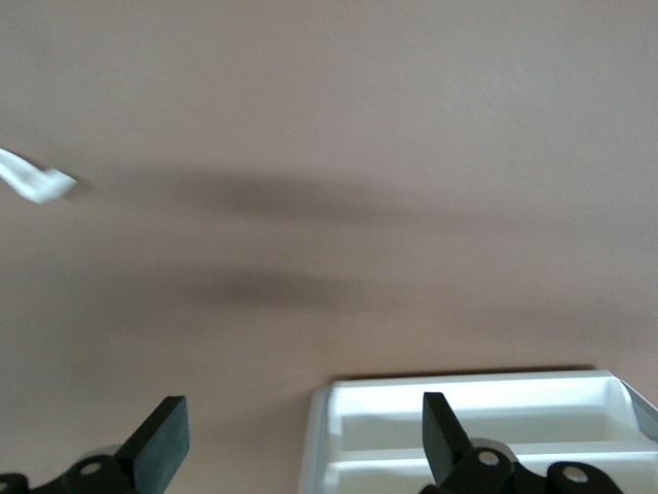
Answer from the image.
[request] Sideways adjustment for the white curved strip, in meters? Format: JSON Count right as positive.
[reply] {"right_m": -0.237}
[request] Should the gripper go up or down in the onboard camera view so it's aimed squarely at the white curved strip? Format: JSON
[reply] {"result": "up"}
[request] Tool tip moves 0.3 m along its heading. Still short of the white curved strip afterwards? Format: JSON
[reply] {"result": false}
